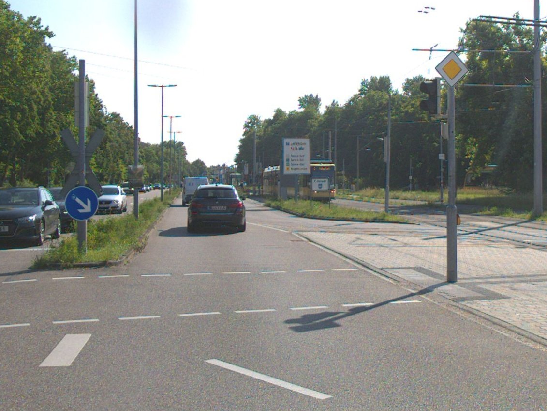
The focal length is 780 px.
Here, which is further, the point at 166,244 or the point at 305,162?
the point at 305,162

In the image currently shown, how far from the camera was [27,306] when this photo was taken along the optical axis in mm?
9646

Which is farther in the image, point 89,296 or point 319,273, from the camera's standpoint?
point 319,273

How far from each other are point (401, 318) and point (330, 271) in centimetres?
494

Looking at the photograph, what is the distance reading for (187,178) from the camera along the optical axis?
181 feet

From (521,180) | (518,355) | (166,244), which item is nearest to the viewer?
(518,355)

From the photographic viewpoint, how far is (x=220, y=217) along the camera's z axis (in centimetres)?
2377

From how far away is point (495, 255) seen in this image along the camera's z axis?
55.9 feet

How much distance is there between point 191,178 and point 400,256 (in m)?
39.5

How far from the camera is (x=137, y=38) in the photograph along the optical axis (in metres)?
29.8

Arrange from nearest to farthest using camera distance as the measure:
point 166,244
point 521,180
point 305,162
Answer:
point 166,244 < point 305,162 < point 521,180

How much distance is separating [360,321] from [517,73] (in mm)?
50286

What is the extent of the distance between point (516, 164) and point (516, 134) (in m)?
2.12

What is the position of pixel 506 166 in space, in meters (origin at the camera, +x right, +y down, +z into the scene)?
(17.67, -2.80, 58.58)

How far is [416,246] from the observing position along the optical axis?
19299 mm

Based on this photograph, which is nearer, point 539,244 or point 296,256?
point 296,256

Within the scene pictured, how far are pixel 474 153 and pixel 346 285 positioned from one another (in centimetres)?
5112

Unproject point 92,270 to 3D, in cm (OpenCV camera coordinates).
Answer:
(-308, 104, 1349)

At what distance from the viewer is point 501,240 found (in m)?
22.0

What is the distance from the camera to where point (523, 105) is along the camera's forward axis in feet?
180

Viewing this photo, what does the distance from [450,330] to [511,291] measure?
3.44 meters

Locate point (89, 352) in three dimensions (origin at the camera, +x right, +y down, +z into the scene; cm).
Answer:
(-163, 123, 705)

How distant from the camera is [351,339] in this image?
7.56 metres
